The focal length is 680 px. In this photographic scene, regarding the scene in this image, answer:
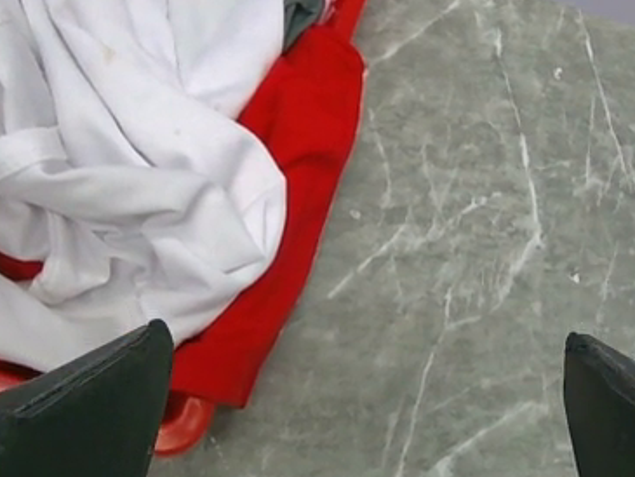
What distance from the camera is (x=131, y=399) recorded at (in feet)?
0.429

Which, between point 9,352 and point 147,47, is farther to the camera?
point 147,47

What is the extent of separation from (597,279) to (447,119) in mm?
172

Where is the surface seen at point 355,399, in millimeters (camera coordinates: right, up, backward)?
(24, -100, -421)

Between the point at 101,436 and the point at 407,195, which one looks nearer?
the point at 101,436

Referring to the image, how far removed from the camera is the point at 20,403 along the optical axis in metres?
0.103

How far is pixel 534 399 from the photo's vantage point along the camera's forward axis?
45.1cm

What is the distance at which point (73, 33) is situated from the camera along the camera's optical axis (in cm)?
33.5

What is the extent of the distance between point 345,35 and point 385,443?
259mm

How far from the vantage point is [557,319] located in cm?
48.3

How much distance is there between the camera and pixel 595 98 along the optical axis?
23.34 inches

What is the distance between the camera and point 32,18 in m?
0.333

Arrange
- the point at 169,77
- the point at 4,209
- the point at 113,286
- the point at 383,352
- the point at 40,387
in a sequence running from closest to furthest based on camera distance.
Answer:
the point at 40,387 < the point at 4,209 < the point at 113,286 < the point at 169,77 < the point at 383,352

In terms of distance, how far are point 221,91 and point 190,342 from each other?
5.65 inches

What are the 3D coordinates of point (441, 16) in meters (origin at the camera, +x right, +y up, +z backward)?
(0.107, 0.191, -0.585)

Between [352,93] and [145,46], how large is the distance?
0.122m

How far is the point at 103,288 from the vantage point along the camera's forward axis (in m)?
0.348

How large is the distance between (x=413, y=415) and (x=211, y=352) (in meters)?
0.156

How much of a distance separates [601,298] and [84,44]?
39.0 centimetres

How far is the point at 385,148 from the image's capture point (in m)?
0.509

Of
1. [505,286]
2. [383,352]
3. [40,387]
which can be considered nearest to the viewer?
[40,387]

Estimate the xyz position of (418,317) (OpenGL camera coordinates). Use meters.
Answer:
(0.069, -0.054, -0.456)

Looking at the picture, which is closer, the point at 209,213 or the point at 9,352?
the point at 9,352
